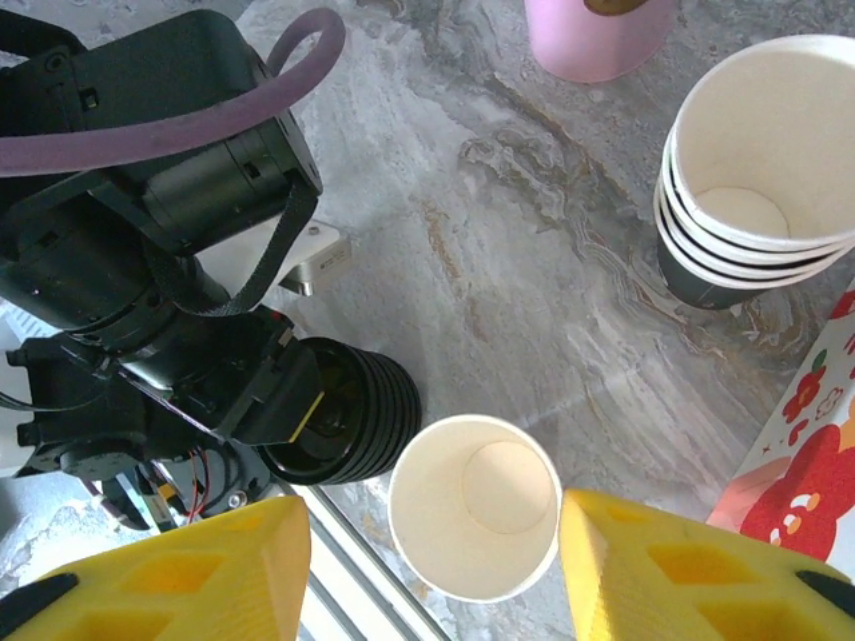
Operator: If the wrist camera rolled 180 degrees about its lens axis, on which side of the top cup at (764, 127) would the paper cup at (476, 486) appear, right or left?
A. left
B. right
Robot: B
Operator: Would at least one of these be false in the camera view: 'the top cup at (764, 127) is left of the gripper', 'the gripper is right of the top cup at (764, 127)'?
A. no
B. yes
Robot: B
